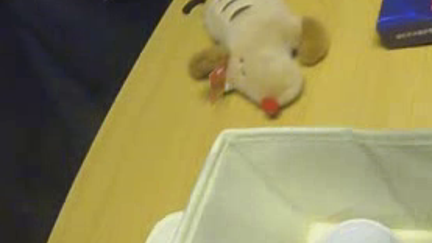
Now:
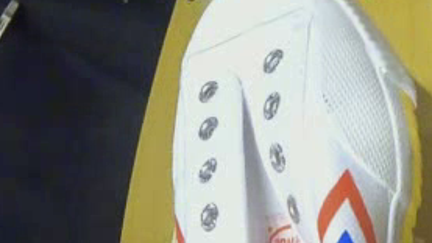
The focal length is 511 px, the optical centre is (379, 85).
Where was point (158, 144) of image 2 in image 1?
[113, 161]
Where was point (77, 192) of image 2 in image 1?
out of view
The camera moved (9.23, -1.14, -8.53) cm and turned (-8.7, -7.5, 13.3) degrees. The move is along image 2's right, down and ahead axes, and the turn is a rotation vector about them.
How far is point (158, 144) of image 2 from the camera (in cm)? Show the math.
Match in image 1: (113, 161)
Lens distortion: too large to triangulate
Depth by eye: about 74.0 cm
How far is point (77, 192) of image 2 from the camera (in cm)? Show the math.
Match in image 1: out of view, so can't triangulate
Depth by eye: about 93.4 cm
